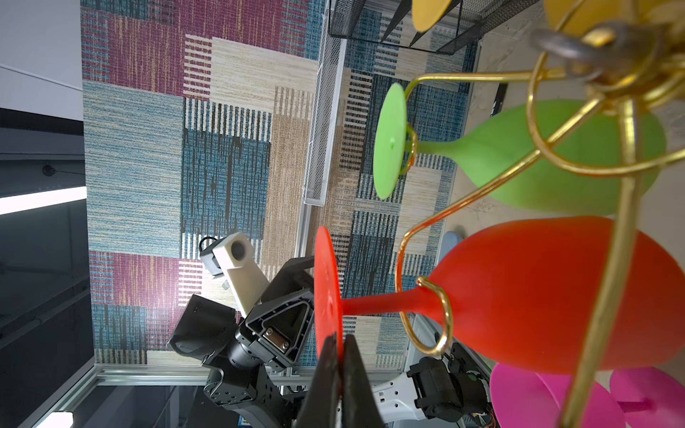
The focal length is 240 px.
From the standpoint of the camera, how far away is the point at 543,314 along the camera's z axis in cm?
10.5

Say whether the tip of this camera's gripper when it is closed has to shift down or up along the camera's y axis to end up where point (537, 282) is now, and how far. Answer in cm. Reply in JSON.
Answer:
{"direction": "up", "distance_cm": 2.1}

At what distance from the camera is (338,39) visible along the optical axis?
1.851 ft

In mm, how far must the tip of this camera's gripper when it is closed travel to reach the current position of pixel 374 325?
769

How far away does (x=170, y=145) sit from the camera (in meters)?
0.61

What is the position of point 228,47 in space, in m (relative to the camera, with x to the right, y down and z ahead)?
(-0.270, -0.377, 0.592)

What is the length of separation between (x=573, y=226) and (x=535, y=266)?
0.03 metres

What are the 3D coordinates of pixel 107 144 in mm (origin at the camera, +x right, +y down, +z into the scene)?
(-565, -153, 589)

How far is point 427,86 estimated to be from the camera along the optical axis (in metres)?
0.68

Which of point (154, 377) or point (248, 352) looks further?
point (154, 377)

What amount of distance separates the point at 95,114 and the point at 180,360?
0.66 metres

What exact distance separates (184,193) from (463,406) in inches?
29.70

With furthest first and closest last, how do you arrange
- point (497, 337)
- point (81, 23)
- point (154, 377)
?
point (154, 377), point (81, 23), point (497, 337)

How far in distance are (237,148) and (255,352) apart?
51.5cm

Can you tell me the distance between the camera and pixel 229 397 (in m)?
0.32

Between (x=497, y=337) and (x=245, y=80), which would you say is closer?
(x=497, y=337)

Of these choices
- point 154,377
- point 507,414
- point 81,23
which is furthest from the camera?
point 154,377

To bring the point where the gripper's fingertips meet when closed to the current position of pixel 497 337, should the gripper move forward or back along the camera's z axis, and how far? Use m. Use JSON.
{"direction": "forward", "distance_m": 0.017}

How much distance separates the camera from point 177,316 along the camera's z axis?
0.69 metres

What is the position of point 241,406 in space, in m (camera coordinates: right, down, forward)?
(-0.131, 0.246, 0.324)

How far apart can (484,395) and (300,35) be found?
2.776 ft

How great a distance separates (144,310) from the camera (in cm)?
67.4

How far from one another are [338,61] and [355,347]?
61.4 centimetres

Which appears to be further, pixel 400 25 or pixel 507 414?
pixel 400 25

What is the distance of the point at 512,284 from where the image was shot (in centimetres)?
11.1

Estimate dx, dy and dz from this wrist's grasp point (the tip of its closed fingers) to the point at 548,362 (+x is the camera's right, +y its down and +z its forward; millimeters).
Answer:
(96, 14, 14)

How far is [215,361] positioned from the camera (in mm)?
309
